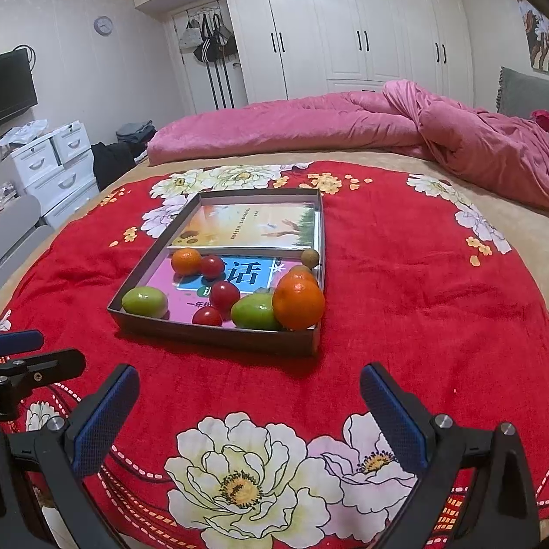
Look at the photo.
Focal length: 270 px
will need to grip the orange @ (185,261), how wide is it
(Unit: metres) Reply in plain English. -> 0.039 m wide.
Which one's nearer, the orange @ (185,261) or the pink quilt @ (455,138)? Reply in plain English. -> It's the orange.
